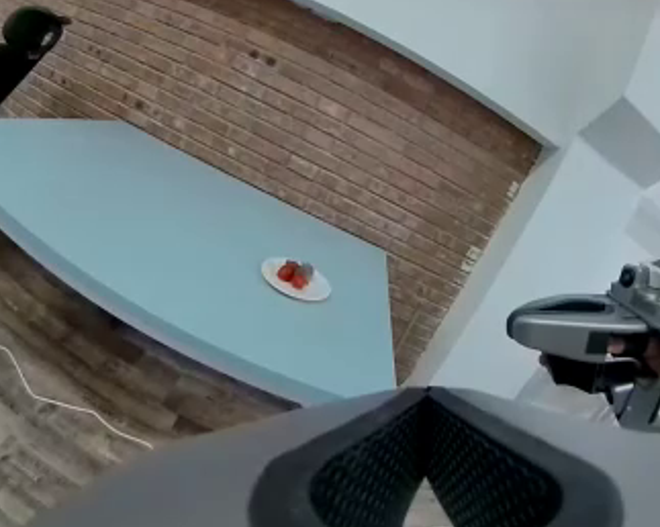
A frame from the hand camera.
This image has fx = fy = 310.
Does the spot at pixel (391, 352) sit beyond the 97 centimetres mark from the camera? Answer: No.
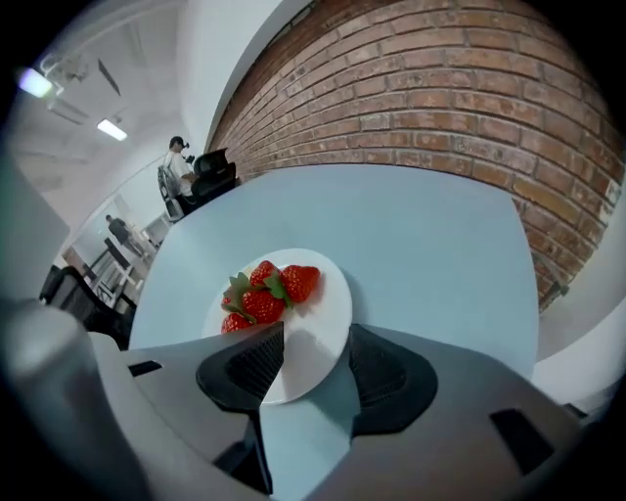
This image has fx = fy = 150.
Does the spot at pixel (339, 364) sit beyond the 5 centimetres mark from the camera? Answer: Yes.
